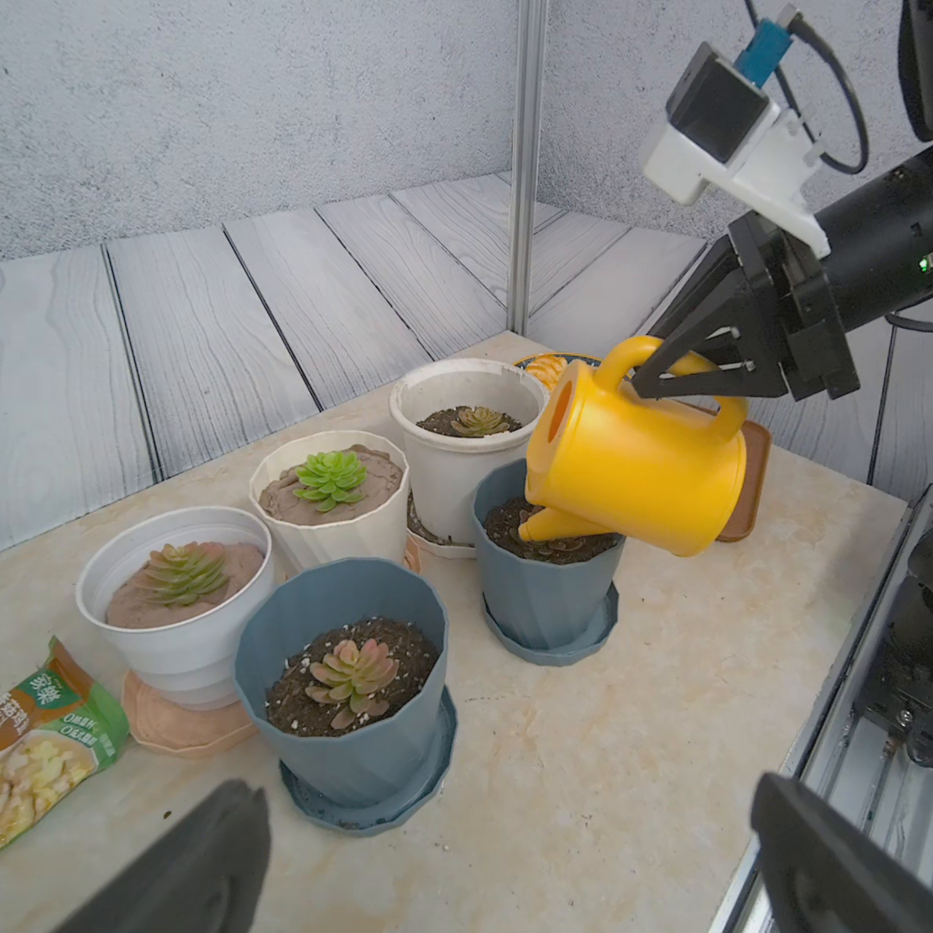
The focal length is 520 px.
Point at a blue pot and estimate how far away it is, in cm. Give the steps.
Position in the image: (359, 769)
Endpoints: (235, 663), (440, 694)
Size in the image = √((440 - 235)² + (694 - 663)²) = 207 px
Real size ≈ 13.6 cm
Distance = focal length · real size / size in the image = 520 · 13.6 / 207 = 34.2 cm
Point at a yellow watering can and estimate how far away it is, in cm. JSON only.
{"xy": [635, 466], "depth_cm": 31.9}
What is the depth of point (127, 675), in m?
0.43
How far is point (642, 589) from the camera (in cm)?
54.5
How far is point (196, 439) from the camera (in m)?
0.68
